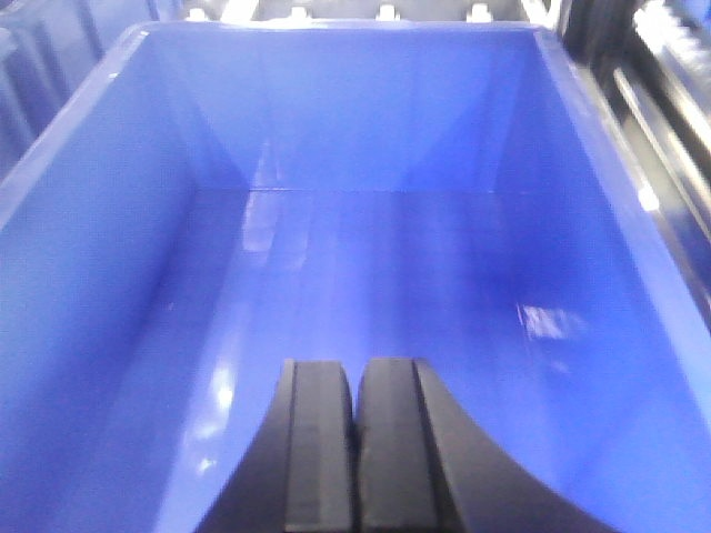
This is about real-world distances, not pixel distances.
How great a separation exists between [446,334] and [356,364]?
3.04 inches

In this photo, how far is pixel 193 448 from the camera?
0.373 m

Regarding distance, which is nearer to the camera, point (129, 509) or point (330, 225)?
point (129, 509)

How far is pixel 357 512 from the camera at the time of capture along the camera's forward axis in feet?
0.242

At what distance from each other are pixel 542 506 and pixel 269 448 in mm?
40

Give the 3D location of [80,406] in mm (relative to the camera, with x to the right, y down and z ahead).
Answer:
(-181, 105, 364)

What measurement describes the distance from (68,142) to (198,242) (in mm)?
183

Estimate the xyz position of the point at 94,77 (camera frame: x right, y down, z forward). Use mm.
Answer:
(-193, -127, 411)

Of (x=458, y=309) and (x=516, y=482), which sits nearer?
(x=516, y=482)

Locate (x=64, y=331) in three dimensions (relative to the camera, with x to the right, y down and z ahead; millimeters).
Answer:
(-182, 52, 347)

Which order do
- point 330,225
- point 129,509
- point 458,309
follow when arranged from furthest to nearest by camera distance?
point 330,225
point 458,309
point 129,509

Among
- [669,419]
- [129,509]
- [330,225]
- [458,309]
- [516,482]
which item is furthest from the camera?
[330,225]

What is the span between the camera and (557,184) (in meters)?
0.383

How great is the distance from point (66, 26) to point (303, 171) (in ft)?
0.980

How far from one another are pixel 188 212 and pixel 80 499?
28.0cm

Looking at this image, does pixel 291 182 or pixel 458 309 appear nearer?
pixel 458 309

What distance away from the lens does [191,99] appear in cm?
51.3

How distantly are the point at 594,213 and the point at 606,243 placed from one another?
0.95 inches

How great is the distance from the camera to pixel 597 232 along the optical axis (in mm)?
312

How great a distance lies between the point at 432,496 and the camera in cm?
7.7

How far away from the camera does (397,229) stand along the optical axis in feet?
1.740

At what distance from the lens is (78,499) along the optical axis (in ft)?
1.141

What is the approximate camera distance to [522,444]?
37.1 cm
